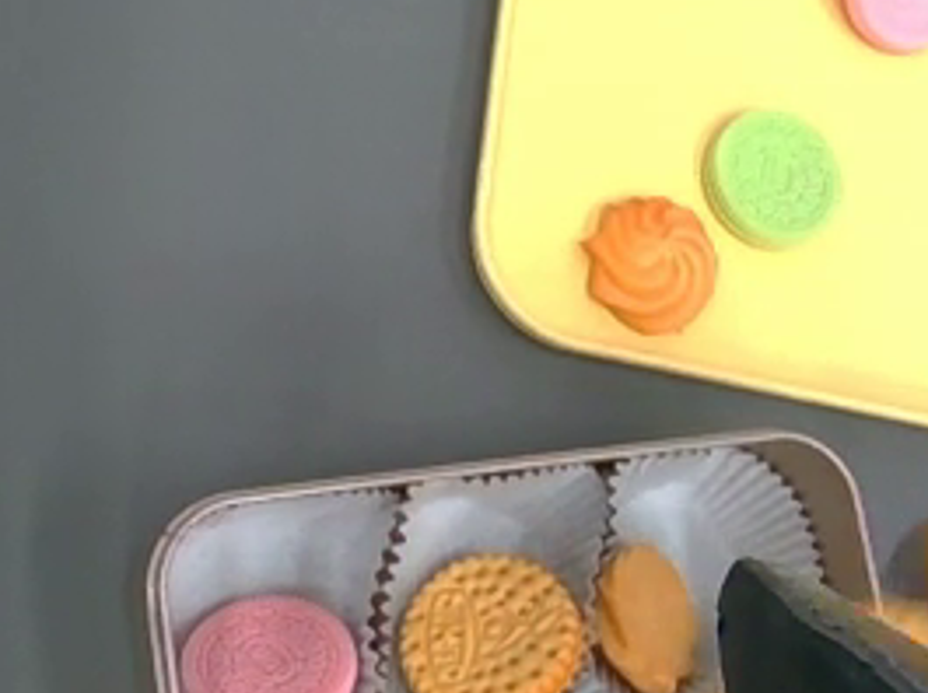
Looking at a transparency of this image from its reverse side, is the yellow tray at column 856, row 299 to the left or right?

Left

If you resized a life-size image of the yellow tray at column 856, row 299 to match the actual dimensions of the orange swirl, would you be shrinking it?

Yes

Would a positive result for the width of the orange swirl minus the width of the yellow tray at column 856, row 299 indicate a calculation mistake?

Yes

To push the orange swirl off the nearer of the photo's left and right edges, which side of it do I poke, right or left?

Left

